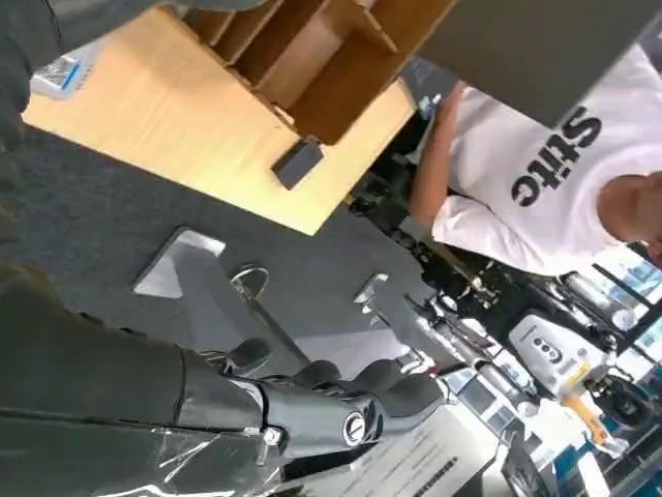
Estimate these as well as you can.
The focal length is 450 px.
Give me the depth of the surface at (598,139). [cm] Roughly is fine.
The depth is 88 cm.
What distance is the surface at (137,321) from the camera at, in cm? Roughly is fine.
About 181 cm.
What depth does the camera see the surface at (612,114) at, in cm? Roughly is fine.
Looks like 87 cm.
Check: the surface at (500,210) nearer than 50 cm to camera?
no
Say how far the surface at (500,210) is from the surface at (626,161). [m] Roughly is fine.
They're about 0.25 m apart.
